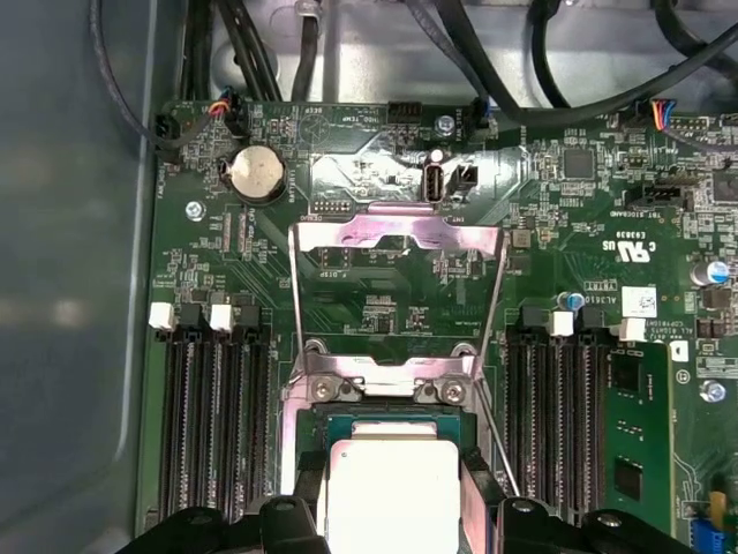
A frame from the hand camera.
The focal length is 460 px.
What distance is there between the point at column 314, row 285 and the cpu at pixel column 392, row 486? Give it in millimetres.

74mm.

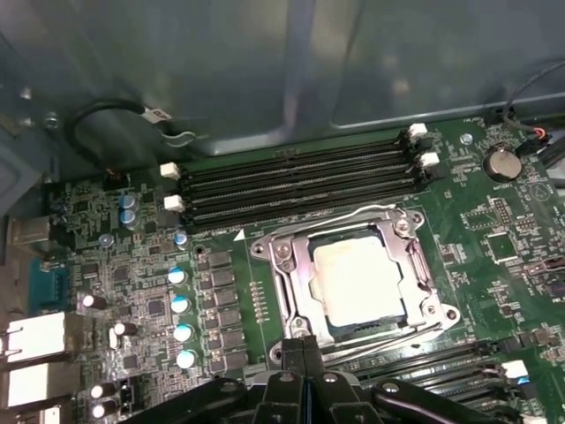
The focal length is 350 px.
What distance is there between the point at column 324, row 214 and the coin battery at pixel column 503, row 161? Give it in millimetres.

119mm.

